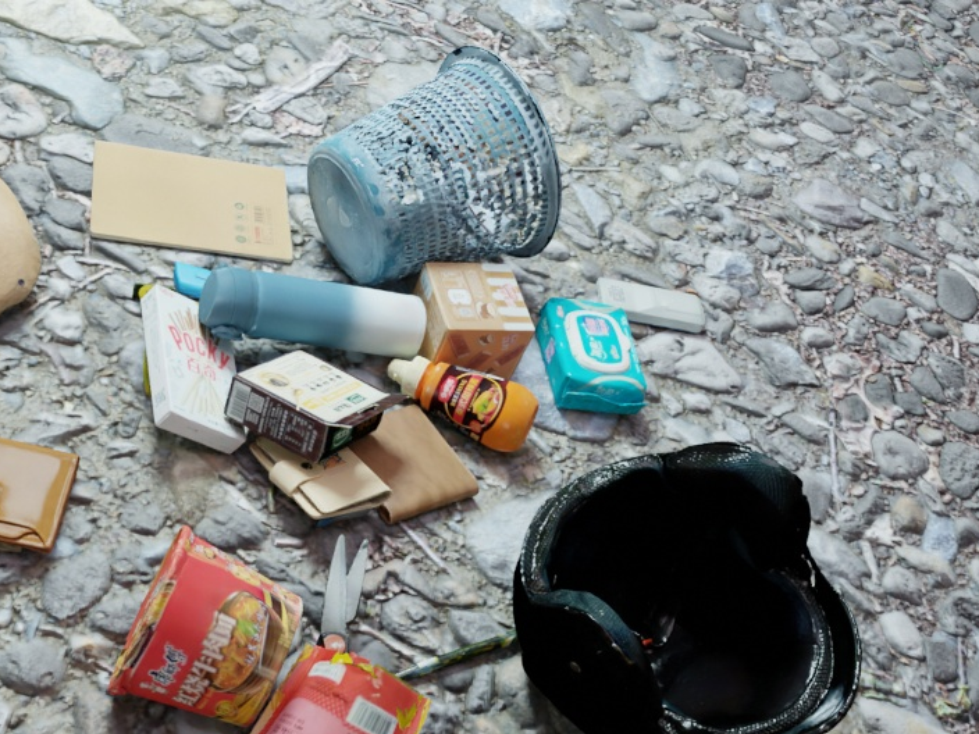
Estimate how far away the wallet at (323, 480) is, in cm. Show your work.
Opposite edges: (250, 444), (390, 491)
Physical size across the line of sight ≈ 13.2 cm
Apparent size = √((390 − 250)² + (491 − 444)²) = 148 px
Focal length ≈ 1280 px
Depth = focal length × physical size / apparent size = 1280 × 13.2 / 148 = 114.2 cm
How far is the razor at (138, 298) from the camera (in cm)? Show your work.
Opposite edges: (150, 282), (144, 393)
Physical size across the line of sight ≈ 10.5 cm
Apparent size = √((150 − 144)² + (393 − 282)²) = 111 px
Depth = focal length × physical size / apparent size = 1280 × 10.5 / 111 = 121.1 cm
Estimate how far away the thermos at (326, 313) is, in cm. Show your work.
Opposite edges: (197, 298), (426, 324)
Physical size across the line of sight ≈ 22.0 cm
Apparent size = √((426 − 197)² + (324 − 298)²) = 230 px
Depth = focal length × physical size / apparent size = 1280 × 22.0 / 230 = 122.4 cm
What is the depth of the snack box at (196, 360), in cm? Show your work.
Opposite edges: (178, 292), (200, 444)
Physical size across the line of sight ≈ 14.0 cm
Apparent size = √((200 − 178)² + (444 − 292)²) = 154 px
Depth = focal length × physical size / apparent size = 1280 × 14.0 / 154 = 116.4 cm
